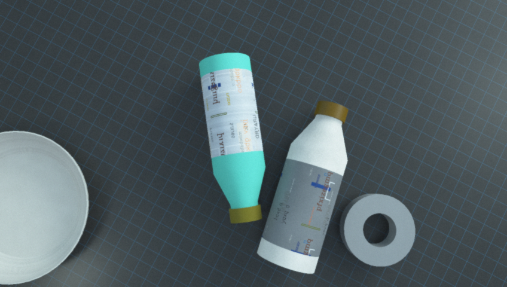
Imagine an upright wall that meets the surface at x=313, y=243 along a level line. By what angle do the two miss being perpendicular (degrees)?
35°.
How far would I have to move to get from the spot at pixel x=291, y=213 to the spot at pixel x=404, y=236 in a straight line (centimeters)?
11.9 centimeters.
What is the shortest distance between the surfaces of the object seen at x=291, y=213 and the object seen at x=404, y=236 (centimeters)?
1.7 centimeters.
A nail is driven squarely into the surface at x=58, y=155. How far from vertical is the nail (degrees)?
42°.
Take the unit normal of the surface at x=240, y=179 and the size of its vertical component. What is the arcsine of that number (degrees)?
69°.
